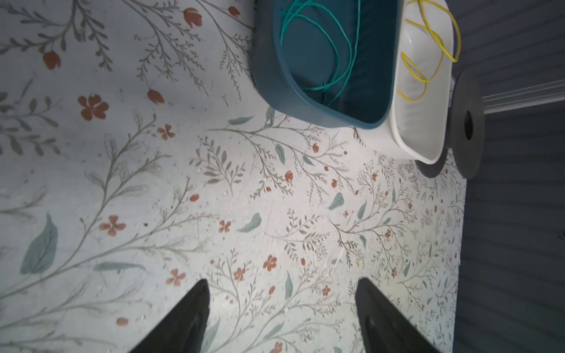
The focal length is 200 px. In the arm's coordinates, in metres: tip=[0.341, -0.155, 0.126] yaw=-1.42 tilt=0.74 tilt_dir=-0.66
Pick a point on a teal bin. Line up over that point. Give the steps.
Teal bin: at (265, 77)
Where the gripper would land: (214, 237)
Gap right in the picture ≈ 0.034 m
Gap up in the picture ≈ 0.135 m
Picture right, in the arm's axes = (cos(yaw), sin(yaw)) = (cos(-1.42), sin(-1.42)) = (0.150, -0.989)
Picture up, in the arm's axes = (-sin(yaw), cos(yaw)) = (0.989, 0.150)
Move = gap right × picture right + gap up × picture up = 0.034 × (0.150, -0.989) + 0.135 × (0.989, 0.150) = (0.139, -0.013) m
Goal = tip + move = (0.341, -0.155) + (0.139, -0.013) = (0.480, -0.168) m
Length of the move = √(0.139² + (-0.013)²) = 0.140 m
Lined up to begin with (within 0.02 m)? 0.140 ≥ 0.02, so no
